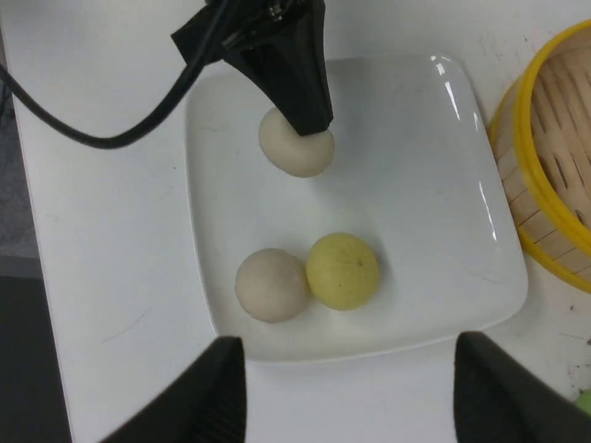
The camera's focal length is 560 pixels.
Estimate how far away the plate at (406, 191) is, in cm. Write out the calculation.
Real span ≈ 24.2 cm
Edge pixels: (193, 223), (500, 182)
Span in the image = √((500 - 193)² + (223 - 182)²) = 310 px
Depth = focal length × real span / span in the image = 560 × 24.2 / 310 = 43.7 cm
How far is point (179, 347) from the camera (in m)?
0.395
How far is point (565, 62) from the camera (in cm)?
47.8
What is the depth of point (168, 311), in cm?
40.3
